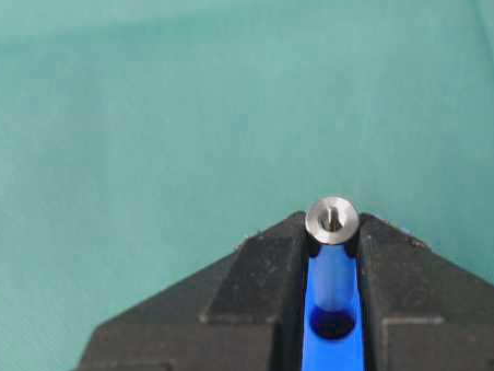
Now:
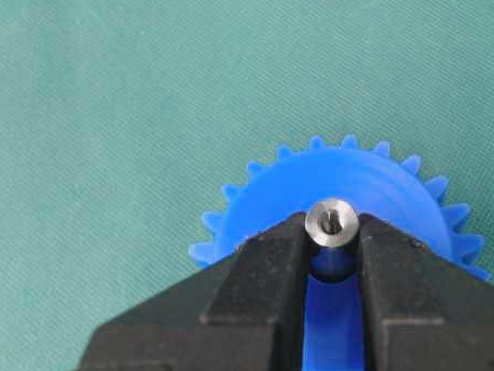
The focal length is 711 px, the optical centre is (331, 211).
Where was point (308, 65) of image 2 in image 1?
[312, 148]
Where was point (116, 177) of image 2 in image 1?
[143, 247]
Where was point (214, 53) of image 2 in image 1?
[230, 137]
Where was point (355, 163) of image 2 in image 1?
hidden
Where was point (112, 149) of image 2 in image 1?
[139, 222]
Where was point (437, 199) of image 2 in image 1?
hidden
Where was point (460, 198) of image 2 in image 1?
hidden
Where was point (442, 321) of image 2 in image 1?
on the gripper
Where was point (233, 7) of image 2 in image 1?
[246, 96]
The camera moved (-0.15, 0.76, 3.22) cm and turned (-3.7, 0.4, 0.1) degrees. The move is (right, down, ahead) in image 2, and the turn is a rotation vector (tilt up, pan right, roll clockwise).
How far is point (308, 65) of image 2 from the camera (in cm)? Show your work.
In image 1: (312, 148)
Lens distortion: small
With the camera's turn undone = (312, 148) rotated by (3.7, -0.4, -0.1) degrees = (307, 101)
Parallax in y = 101 - 65 = 36 px
Pixels from centre = 101 - 211 = -110 px
Depth = (focal length * move down - pixels from centre * move ahead) / parallax = (711 * 0.76 - (-110) * 3.22) / 36 = (540.36 - (-354.2)) / 36 = 894.56 / 36 = 24.8 cm
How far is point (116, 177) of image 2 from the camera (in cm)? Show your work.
In image 1: (143, 247)
Lens distortion: small
With the camera's turn undone = (143, 247) rotated by (3.7, -0.4, -0.1) degrees = (138, 201)
Parallax in y = 201 - 177 = 24 px
Pixels from centre = 201 - 211 = -10 px
Depth = (focal length * move down - pixels from centre * move ahead) / parallax = (711 * 0.76 - (-10) * 3.22) / 24 = (540.36 - (-32.2)) / 24 = 572.56 / 24 = 23.9 cm
